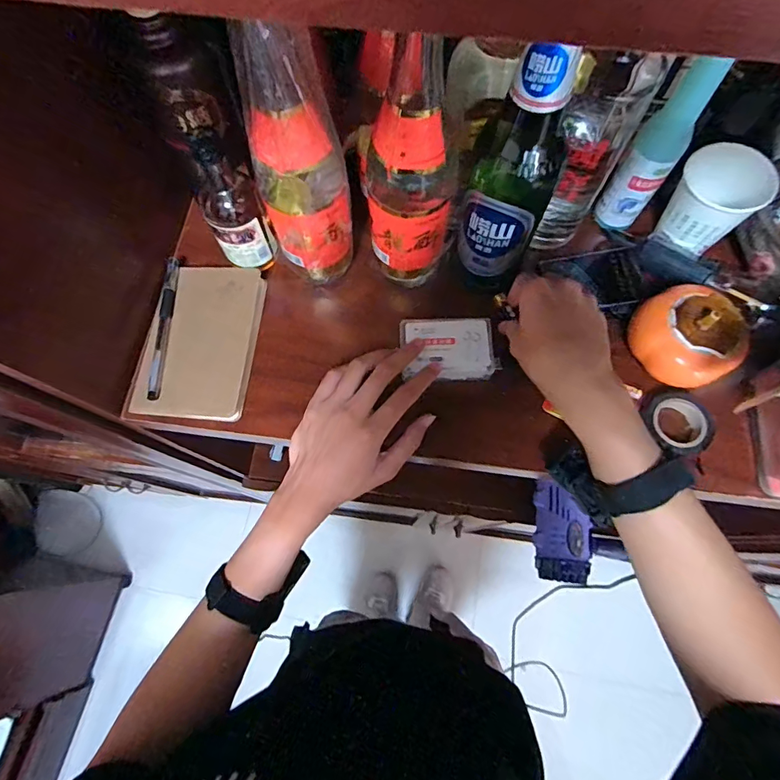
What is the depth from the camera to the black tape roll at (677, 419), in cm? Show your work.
Edges: (647, 394), (699, 456)
Actual span across the view ≈ 7.2 cm
Span in pixels = sqrt((699 - 647)^2 + (456 - 394)^2) = 81 px
Focal length ≈ 450 px
Depth = focal length * actual span / span in pixels = 450 * 7.2 / 81 = 40.0 cm
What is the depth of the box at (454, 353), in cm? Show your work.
Edges: (400, 345), (493, 345)
Actual span across the view ≈ 8.6 cm
Span in pixels = 493 - 400 = 93 px
Depth = focal length * actual span / span in pixels = 450 * 8.6 / 93 = 41.6 cm
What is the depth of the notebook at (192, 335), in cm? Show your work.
Edges: (212, 267), (182, 418)
Actual span across the view ≈ 14.9 cm
Span in pixels = sqrt((212 - 182)^2 + (418 - 267)^2) = 154 px
Depth = focal length * actual span / span in pixels = 450 * 14.9 / 154 = 43.5 cm
